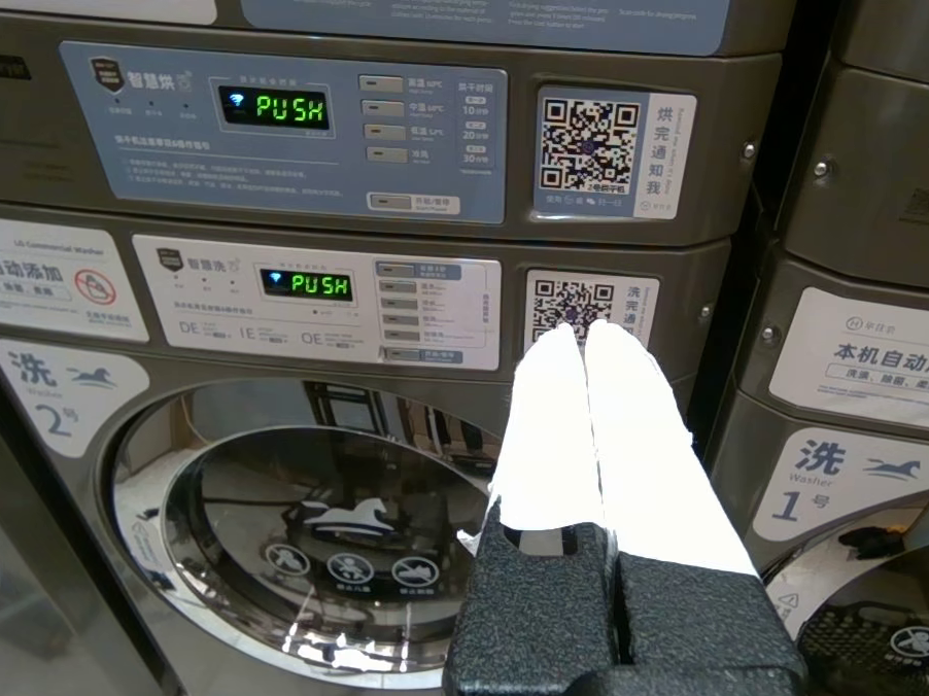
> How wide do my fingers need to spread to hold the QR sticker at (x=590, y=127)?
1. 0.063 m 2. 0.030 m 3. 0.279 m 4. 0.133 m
1
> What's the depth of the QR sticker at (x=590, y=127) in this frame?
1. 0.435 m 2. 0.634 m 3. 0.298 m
1
